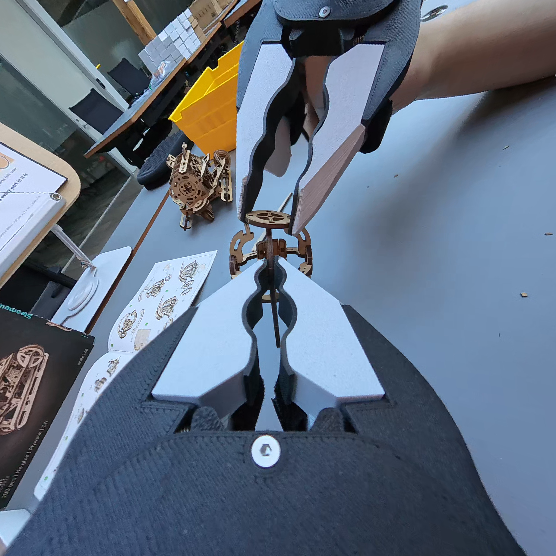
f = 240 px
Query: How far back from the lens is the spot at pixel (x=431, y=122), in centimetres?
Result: About 26.8 cm.
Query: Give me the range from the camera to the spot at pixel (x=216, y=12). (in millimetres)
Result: The camera is 3387 mm from the spot at pixel (x=216, y=12).
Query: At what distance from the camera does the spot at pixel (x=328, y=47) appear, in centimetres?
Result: Estimated at 14.5 cm.
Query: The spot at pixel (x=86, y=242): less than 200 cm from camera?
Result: no
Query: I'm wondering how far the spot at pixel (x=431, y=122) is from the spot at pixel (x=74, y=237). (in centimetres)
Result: Roughly 513.2 cm.
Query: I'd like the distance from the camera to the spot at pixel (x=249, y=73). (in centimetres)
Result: Depth: 14.7 cm.
